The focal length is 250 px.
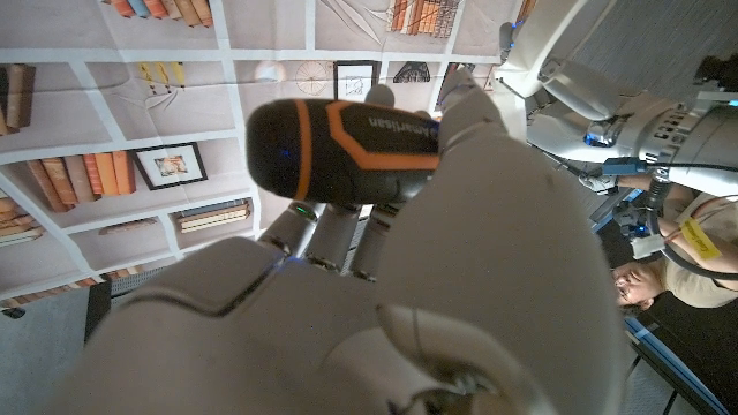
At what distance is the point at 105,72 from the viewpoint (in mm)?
383

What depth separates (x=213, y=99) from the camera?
46.9 centimetres

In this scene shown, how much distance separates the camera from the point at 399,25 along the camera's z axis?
0.535 meters

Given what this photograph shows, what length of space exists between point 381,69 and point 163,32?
0.395 m

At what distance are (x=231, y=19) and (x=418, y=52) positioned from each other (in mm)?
388

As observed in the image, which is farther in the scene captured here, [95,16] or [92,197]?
[92,197]

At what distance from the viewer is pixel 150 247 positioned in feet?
2.017

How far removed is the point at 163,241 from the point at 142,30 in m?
0.430

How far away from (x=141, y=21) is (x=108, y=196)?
315 millimetres

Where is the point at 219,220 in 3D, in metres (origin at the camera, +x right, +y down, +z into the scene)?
(-0.373, 0.016, 0.652)

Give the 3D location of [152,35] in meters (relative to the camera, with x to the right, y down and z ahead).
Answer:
(-0.316, -0.246, 0.379)

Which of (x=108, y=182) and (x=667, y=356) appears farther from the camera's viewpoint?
(x=667, y=356)

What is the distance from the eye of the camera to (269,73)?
48.2cm

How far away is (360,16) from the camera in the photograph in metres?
0.492

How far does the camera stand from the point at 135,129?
1.461 feet

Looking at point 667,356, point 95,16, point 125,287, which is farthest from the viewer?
point 667,356

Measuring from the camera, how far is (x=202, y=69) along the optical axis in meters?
0.433

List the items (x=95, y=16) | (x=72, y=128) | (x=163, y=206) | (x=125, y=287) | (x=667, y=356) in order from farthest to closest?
1. (x=667, y=356)
2. (x=125, y=287)
3. (x=163, y=206)
4. (x=72, y=128)
5. (x=95, y=16)

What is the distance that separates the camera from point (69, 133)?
1.343 feet

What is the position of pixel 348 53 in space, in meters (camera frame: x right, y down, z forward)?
(-0.034, -0.305, 0.524)

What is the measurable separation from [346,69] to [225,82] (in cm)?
23.7

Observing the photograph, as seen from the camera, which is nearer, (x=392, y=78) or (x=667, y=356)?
(x=392, y=78)

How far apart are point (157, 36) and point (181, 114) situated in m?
0.115
